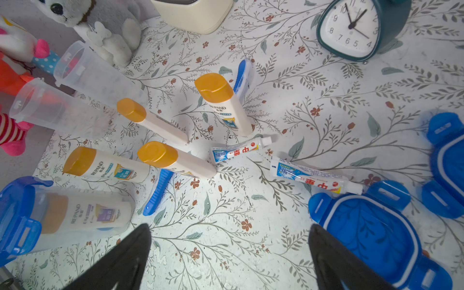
Question: How far away from the fingertips is the yellow-orange cap at (213, 87)?
Answer: 12.7 centimeters.

Question: How far away from the fingertips is the lid at (79, 160)?
Answer: 24.4 centimeters.

Question: How far away from the fingertips is the teal clock?
Answer: 27.5 centimeters.

